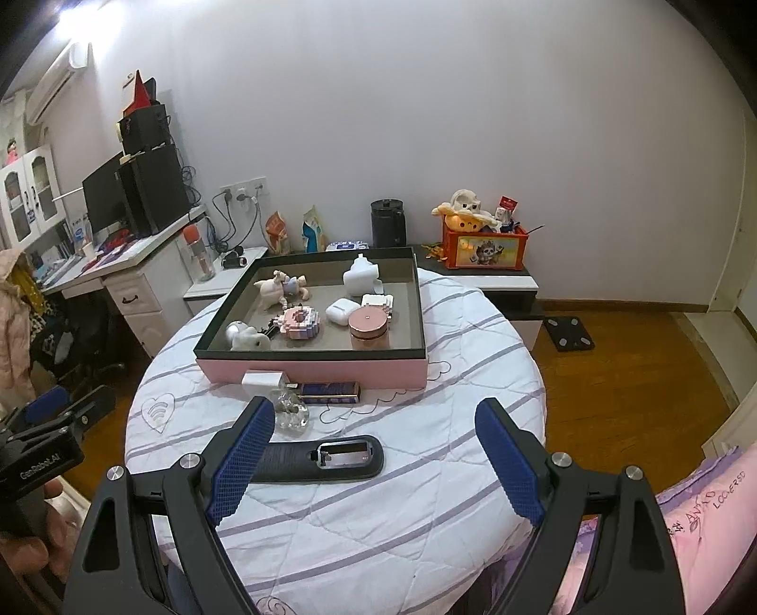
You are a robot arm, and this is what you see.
Width across the pink brick cake at column 300, row 324, please. -> 5.7 centimetres
Which lies at the greater depth: the pink brick cake at column 300, row 324 or the round tabletop at column 426, row 472? -> the pink brick cake
What is the distance between the camera and the long black remote at column 326, row 459? -> 25.2 centimetres
Pick the farther one: the round rose-coloured tin at column 369, row 324 or the white plug at column 362, row 278. -> the white plug
